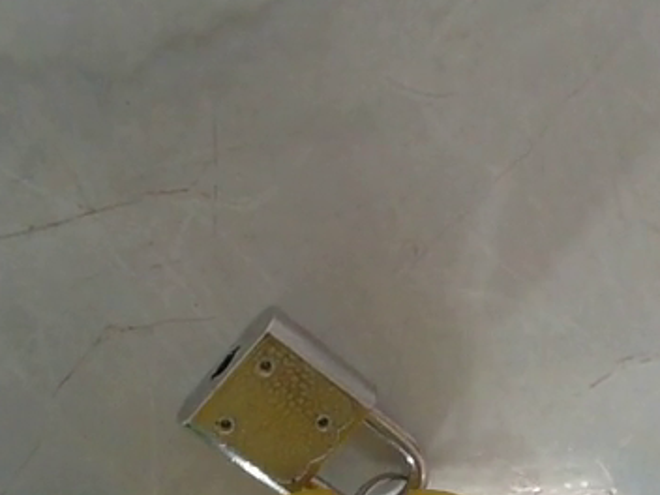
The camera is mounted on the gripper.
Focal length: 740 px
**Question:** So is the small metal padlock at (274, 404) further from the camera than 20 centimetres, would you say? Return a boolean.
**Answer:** False

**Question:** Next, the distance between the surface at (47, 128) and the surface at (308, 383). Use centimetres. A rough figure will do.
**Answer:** Roughly 4 centimetres

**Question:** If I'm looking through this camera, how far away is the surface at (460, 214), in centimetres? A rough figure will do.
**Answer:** Roughly 9 centimetres

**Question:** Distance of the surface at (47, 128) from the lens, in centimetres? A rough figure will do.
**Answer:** Roughly 8 centimetres

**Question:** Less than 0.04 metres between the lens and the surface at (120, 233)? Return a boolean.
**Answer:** False

